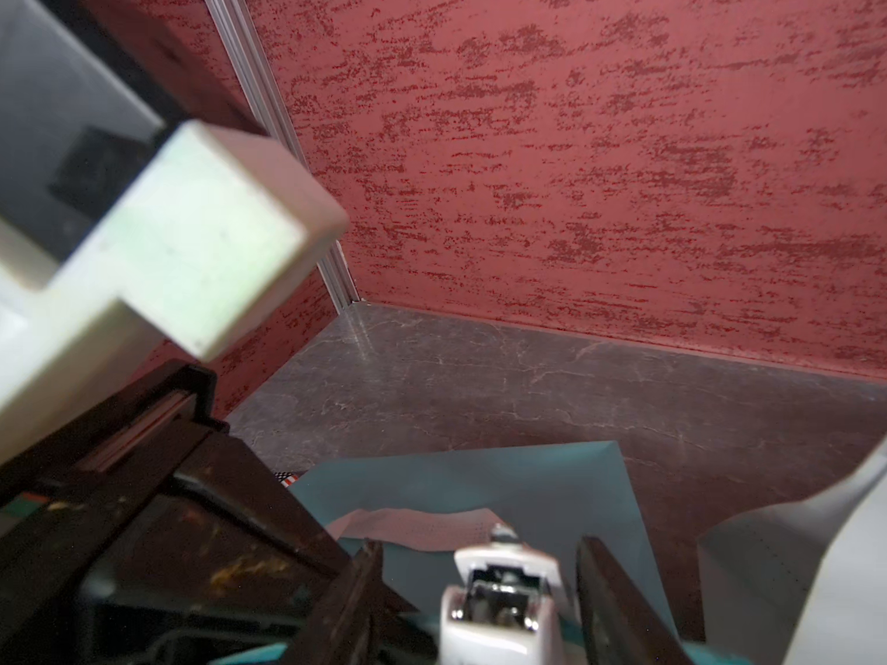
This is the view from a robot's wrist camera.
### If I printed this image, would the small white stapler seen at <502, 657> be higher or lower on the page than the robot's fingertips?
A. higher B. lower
B

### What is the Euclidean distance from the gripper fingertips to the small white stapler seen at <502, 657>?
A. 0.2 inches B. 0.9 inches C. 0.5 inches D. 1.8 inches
B

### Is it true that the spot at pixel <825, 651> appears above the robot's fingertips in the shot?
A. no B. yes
A

